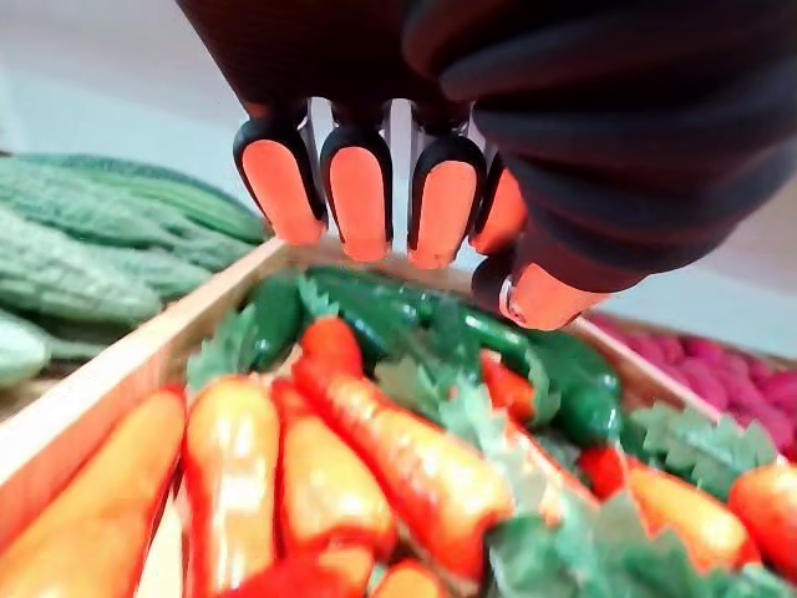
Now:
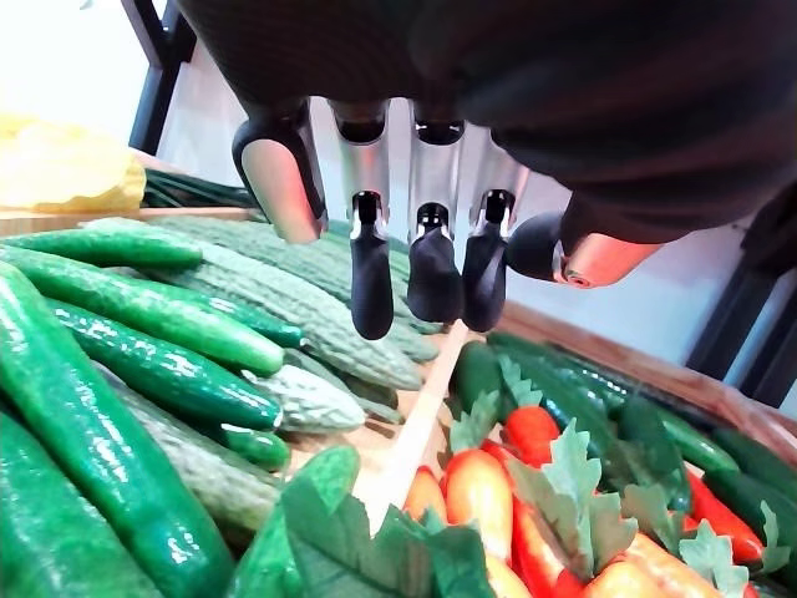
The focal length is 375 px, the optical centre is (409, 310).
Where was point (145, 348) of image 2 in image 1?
out of view
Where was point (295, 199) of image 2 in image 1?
moved
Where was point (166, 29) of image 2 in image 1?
out of view
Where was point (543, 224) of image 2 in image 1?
moved
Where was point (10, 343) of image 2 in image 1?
out of view
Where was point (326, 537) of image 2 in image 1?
out of view
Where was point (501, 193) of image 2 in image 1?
moved
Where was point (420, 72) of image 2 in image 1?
on the gripper
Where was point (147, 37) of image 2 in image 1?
out of view
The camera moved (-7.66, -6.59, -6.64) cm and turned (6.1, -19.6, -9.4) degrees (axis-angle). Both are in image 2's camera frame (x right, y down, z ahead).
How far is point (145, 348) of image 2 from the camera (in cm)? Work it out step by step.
Same point in image 1: out of view, so can't triangulate
Depth ≈ 18.2 cm
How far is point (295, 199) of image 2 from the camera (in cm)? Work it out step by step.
Same point in image 1: it moved, so can't triangulate
Depth ≈ 10.9 cm
